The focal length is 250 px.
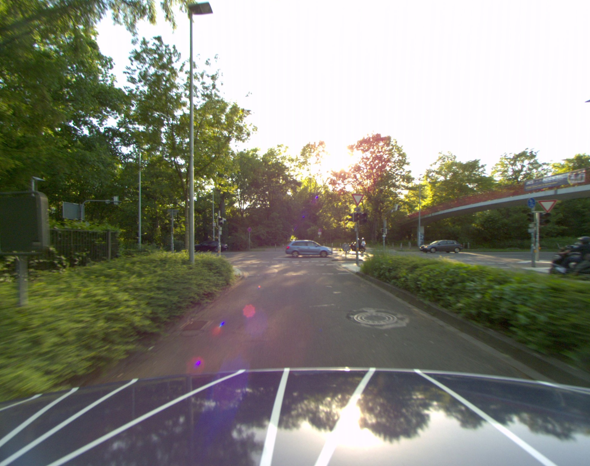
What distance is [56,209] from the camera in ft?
118

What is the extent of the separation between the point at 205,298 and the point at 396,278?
5.26 m

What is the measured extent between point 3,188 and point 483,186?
58.5 m

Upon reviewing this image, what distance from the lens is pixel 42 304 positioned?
3.22m

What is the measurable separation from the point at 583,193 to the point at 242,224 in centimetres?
4371

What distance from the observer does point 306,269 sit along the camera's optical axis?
49.5 ft

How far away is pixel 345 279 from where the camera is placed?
10.6 meters

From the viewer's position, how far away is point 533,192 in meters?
24.2

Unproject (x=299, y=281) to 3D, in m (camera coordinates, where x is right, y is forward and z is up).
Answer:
(0.17, 10.54, -2.05)

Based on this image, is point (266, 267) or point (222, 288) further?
point (266, 267)

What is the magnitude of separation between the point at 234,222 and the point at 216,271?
36555 mm

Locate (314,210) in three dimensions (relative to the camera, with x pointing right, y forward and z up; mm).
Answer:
(4240, 59058, 5029)

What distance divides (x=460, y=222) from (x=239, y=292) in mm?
60076

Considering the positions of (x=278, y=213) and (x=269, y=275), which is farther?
(x=278, y=213)

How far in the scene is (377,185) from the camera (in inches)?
1614

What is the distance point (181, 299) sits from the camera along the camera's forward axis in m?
4.84

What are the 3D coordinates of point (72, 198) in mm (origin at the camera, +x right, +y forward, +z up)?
(-30101, 33308, 4605)

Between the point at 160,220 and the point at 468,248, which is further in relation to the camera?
the point at 160,220

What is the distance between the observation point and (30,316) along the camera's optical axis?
2.94 meters

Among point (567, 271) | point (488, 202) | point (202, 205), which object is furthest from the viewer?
point (202, 205)

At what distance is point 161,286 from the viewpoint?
5.04 m

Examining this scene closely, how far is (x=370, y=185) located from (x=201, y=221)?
3032 cm

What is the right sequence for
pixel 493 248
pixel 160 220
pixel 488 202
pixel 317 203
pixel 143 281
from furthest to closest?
1. pixel 317 203
2. pixel 160 220
3. pixel 493 248
4. pixel 488 202
5. pixel 143 281
